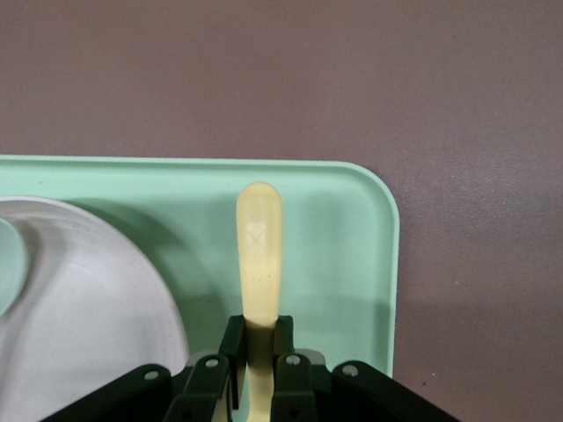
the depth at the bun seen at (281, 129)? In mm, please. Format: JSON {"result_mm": null}
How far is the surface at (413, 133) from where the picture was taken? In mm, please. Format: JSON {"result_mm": 198}
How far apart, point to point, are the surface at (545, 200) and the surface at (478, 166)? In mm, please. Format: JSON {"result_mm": 42}
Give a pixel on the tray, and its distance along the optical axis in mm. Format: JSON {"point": [342, 229], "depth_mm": 199}
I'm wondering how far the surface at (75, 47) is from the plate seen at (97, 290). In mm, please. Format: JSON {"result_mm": 158}
